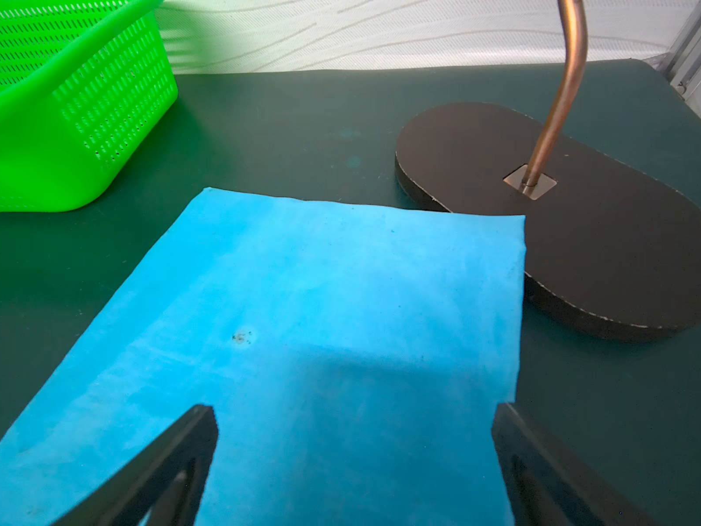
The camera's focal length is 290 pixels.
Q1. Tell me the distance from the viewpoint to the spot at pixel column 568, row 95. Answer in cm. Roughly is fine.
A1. ~17 cm

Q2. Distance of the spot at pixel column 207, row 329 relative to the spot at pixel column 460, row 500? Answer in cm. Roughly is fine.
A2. ~14 cm

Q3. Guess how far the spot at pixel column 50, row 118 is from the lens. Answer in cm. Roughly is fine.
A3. ~20 cm

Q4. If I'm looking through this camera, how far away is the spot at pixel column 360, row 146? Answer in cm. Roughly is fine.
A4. ~28 cm

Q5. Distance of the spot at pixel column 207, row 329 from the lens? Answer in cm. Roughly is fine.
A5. ~16 cm

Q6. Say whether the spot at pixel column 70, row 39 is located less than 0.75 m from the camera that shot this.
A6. yes

